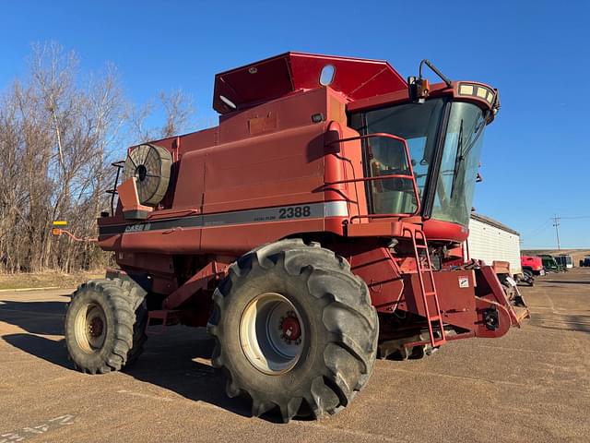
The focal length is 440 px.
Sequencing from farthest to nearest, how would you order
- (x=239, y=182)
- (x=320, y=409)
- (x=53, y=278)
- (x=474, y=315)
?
(x=53, y=278) > (x=239, y=182) > (x=474, y=315) > (x=320, y=409)

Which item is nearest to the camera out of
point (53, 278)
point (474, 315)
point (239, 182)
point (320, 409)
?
point (320, 409)

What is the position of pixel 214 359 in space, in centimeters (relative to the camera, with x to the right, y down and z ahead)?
(-74, 126, 406)

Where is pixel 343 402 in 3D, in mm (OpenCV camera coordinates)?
(377, 1411, 3449)

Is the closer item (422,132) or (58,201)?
(422,132)

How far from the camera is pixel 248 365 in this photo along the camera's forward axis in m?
3.95

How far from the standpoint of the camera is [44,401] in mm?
4418

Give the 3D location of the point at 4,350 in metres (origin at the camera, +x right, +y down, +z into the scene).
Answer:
(-4.57, 2.02, 6.95)

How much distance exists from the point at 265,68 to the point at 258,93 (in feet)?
1.42

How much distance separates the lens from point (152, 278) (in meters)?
6.83

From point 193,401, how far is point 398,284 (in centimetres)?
233

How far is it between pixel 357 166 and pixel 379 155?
0.31m

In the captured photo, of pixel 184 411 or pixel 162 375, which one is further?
pixel 162 375

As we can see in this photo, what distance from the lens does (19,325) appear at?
963 centimetres

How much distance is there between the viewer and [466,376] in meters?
5.36

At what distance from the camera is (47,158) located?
2639 cm

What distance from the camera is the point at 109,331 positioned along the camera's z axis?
213 inches

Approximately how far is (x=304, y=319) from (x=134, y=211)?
12.4 ft

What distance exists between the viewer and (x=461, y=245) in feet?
21.4

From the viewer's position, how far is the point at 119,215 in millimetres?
7074

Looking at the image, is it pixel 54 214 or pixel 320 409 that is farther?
pixel 54 214

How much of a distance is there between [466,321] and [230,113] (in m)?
3.90

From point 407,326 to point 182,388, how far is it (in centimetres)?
275
